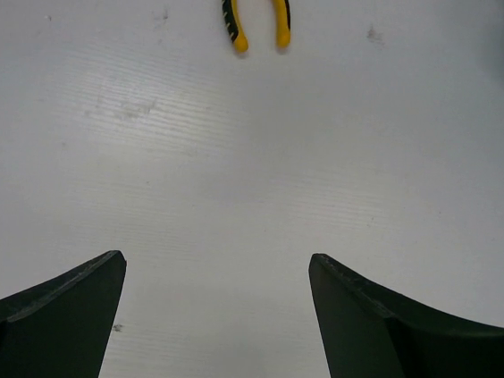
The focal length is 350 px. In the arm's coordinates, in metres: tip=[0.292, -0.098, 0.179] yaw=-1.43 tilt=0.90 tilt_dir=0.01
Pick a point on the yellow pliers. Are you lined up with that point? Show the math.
Yellow pliers: at (238, 37)
Going straight down, the gripper lands at: (194, 239)
Error right in the image ≈ 0.035 m
Error up in the image ≈ 0.172 m
Image right, in the arm's axes = (cos(yaw), sin(yaw)) = (cos(-1.43), sin(-1.43)) = (0.140, -0.990)
Image up, in the arm's axes = (-sin(yaw), cos(yaw)) = (0.990, 0.140)
Move = error right × image right + error up × image up = 0.035 × (0.140, -0.990) + 0.172 × (0.990, 0.140) = (0.175, -0.011) m
Target = tip + move = (0.292, -0.098) + (0.175, -0.011) = (0.467, -0.109) m
Distance to move = √(0.175² + (-0.011)²) = 0.175 m
Lined up (within 0.02 m)? 0.175 ≥ 0.02, so no
